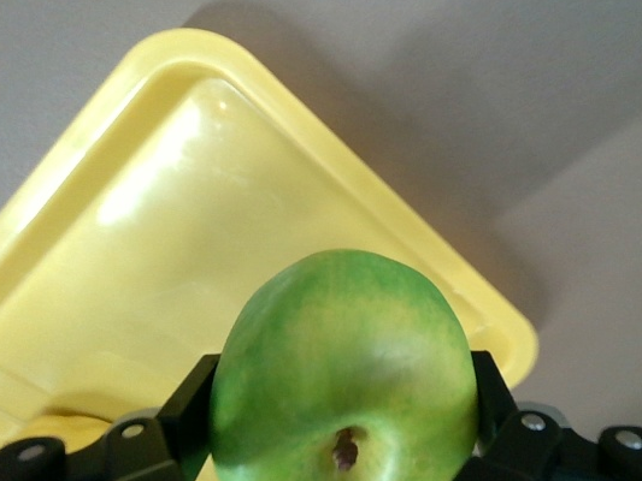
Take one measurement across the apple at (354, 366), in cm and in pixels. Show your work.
Real span ~ 6.9 cm
Endpoints: (218, 366), (472, 366)
Span in the image = 472 - 218 = 254 px
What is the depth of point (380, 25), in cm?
21.1
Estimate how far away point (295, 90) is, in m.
0.223
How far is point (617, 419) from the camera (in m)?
0.328
